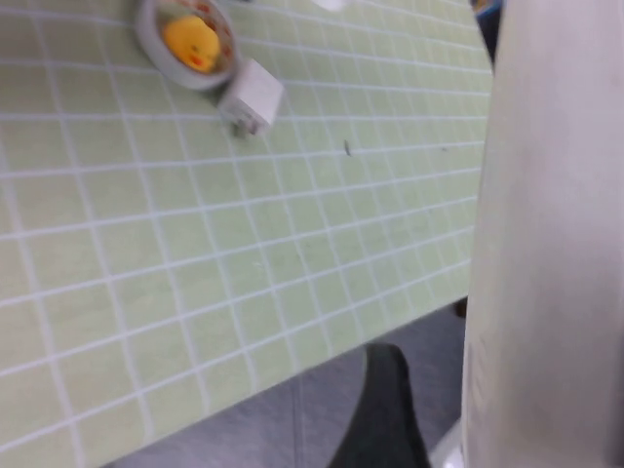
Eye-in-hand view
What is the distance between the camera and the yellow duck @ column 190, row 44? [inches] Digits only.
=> 20.2
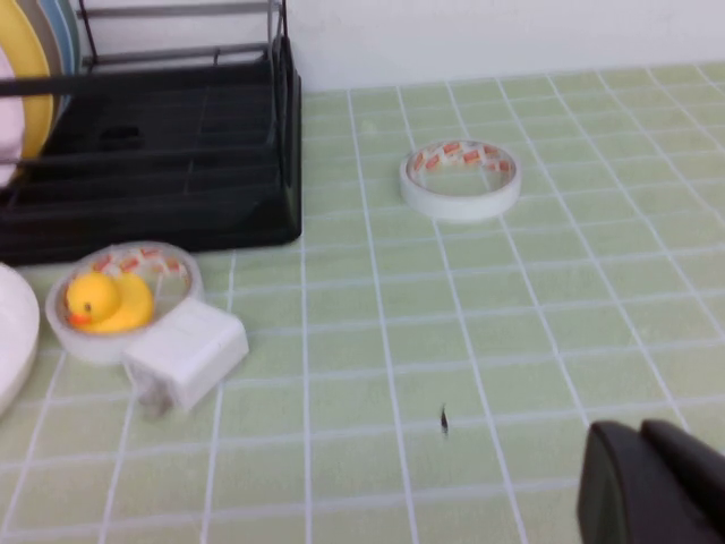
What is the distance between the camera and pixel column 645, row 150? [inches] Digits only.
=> 22.2
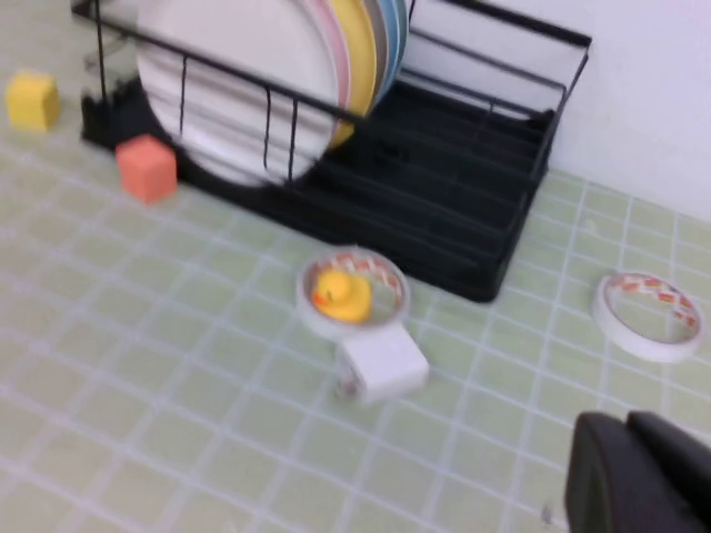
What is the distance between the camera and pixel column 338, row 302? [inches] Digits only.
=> 20.1
